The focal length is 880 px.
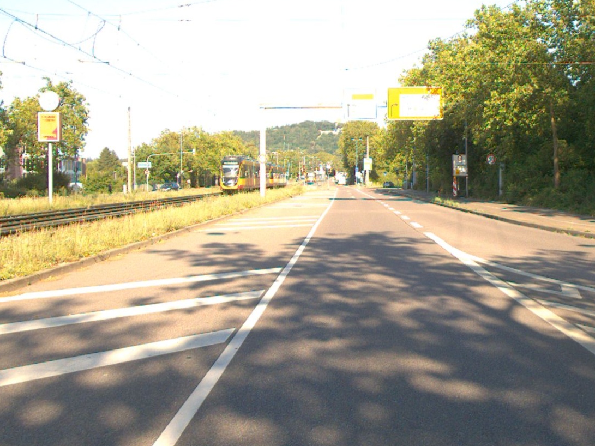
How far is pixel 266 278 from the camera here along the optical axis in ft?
46.1

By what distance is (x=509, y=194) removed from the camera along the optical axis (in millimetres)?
50289

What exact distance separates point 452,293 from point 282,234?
1307cm

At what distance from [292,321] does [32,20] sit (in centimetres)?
2697

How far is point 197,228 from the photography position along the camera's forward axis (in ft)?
87.0

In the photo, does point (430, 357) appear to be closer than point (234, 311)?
Yes

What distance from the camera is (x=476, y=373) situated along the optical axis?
7018 millimetres

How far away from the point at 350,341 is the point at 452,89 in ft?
158

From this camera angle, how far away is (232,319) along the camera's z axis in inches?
386

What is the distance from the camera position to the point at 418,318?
32.6 feet

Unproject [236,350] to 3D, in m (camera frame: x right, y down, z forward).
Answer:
(-0.53, 1.08, 8.03)

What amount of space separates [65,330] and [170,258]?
26.7 ft

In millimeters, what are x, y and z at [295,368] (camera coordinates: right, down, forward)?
(-9, 1145, 7386)

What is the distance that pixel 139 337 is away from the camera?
8877mm

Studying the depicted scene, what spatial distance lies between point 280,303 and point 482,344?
11.5 ft

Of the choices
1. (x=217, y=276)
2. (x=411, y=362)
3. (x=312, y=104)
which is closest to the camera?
(x=411, y=362)

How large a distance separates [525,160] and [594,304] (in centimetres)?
5126

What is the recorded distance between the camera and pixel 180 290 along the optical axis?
40.8 feet

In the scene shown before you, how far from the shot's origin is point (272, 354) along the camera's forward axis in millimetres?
7840

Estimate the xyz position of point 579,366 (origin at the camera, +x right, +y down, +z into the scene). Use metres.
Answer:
(2.35, 1.15, 7.24)

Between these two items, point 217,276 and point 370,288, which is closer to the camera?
point 370,288

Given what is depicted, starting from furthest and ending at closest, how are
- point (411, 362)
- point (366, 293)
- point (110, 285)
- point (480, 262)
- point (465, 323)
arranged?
1. point (480, 262)
2. point (110, 285)
3. point (366, 293)
4. point (465, 323)
5. point (411, 362)

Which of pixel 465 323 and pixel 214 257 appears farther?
pixel 214 257
